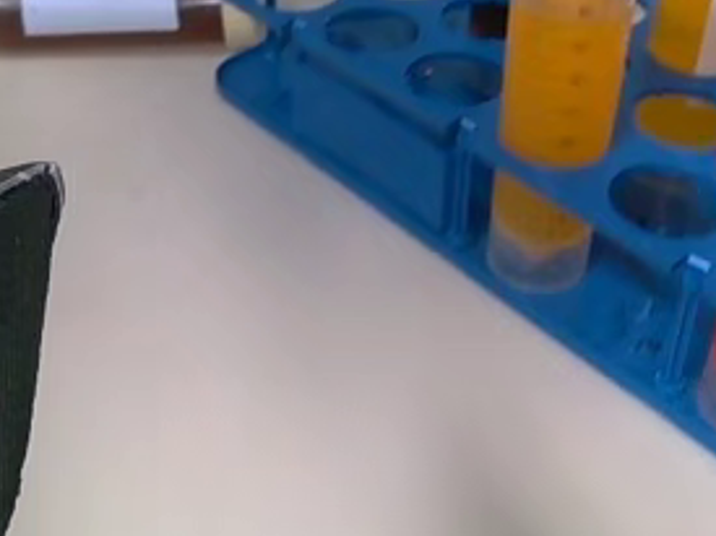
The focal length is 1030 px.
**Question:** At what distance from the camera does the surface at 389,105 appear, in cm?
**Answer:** roughly 27.3 cm

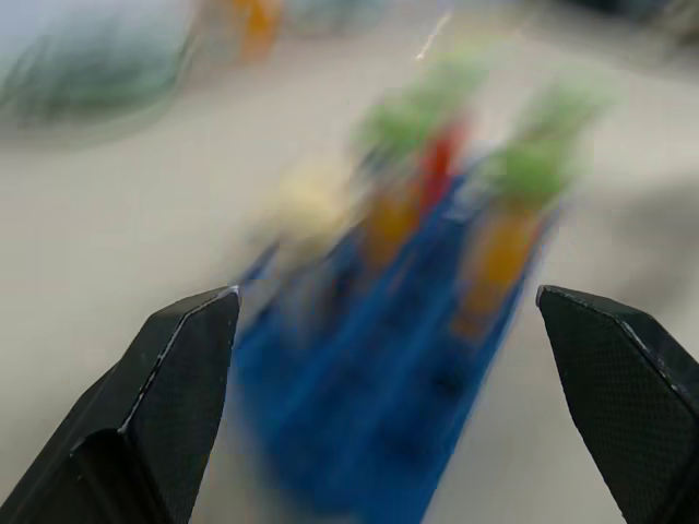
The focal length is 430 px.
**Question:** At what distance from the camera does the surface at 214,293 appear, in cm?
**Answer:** roughly 9.2 cm

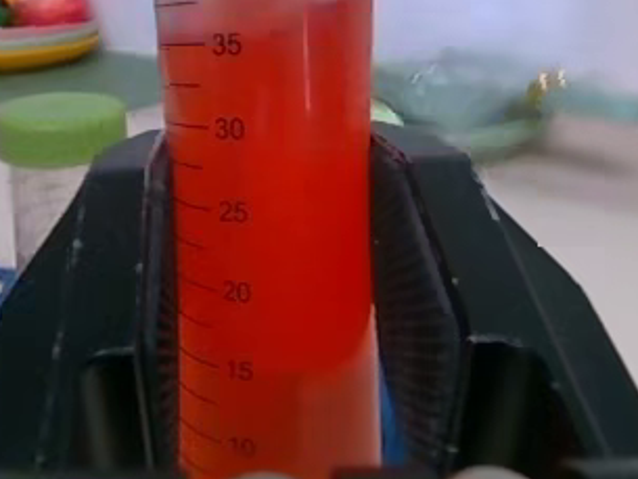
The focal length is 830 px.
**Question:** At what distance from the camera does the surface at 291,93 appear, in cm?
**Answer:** roughly 9.0 cm

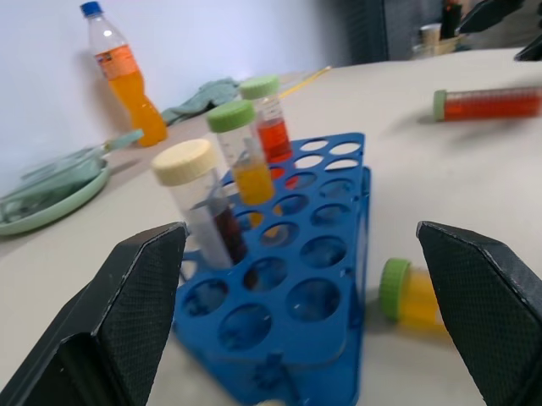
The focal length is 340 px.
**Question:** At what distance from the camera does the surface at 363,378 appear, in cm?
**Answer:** roughly 16.9 cm

